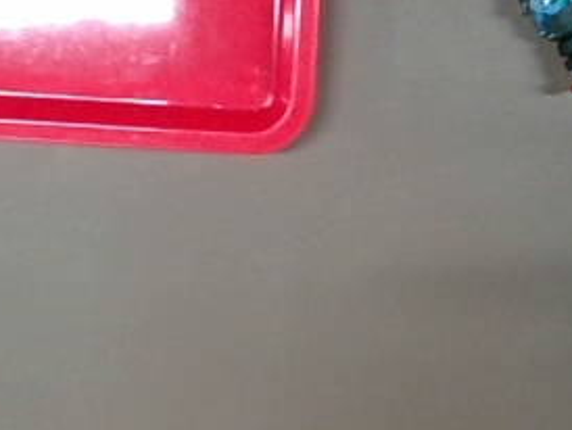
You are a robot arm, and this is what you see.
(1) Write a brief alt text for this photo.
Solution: Corner of a red tray on a plain grey surface
(2) What is the direct line distance between the spot at <128, 107> and the red tray at <28, 128> in mm?
Solution: It comes to 62 mm.
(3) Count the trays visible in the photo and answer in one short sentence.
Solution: There is one tray in view.
(4) Find the distance between the spot at <124, 84> and the camera. [mm]
Solution: The depth is 520 mm.
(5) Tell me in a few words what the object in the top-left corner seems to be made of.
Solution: Shiny, hard plastic
